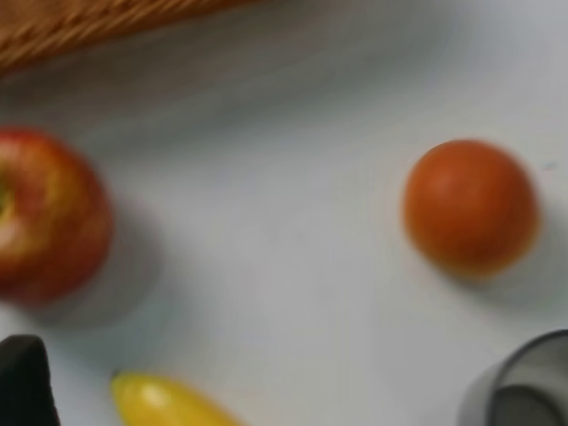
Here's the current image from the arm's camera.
Q1. Which side of the cup @ 556,392 would you tap to send it away from the middle of the picture, left or right? Answer in JSON.
A1. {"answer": "left"}

Q2. To approach the cup @ 556,392 from its side facing toward the gripper, should you come in from the left or right, in the camera's view? Answer in JSON.
A2. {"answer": "left"}

